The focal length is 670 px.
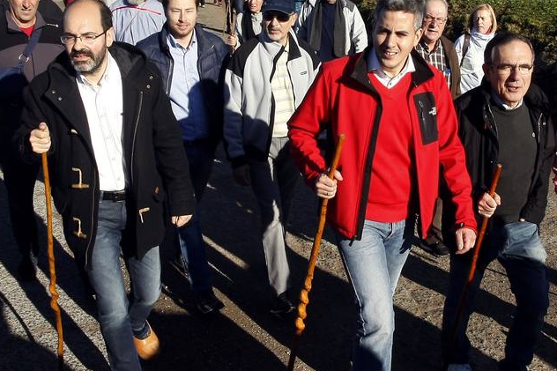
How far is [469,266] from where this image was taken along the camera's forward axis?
12.9 feet

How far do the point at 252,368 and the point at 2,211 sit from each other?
382 centimetres

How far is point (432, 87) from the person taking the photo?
3418 millimetres

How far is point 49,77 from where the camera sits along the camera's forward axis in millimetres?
3640

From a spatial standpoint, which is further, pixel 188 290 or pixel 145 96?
pixel 188 290

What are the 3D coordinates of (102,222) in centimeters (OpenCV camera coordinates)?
(-98, 20, 381)

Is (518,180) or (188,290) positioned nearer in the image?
(518,180)

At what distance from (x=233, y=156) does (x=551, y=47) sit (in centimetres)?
575

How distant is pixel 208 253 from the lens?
606 centimetres

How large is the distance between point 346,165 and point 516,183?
102 cm

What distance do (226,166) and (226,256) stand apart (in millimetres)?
2417

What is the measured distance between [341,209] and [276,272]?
157cm

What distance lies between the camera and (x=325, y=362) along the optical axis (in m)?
4.50

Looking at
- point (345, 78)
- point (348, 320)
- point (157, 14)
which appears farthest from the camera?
point (157, 14)

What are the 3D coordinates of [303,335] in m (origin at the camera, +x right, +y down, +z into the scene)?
(0.19, 1.07, 4.81)

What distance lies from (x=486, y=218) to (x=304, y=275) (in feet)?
7.26

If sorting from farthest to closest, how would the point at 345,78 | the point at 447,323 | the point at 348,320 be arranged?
the point at 348,320, the point at 447,323, the point at 345,78

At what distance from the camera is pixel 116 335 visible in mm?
3858

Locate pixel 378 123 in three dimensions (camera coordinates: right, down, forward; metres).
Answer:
(0.51, -0.32, 3.37)

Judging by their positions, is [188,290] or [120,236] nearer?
[120,236]

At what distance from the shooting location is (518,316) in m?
3.83

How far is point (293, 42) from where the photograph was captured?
16.0ft

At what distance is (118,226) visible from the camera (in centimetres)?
388
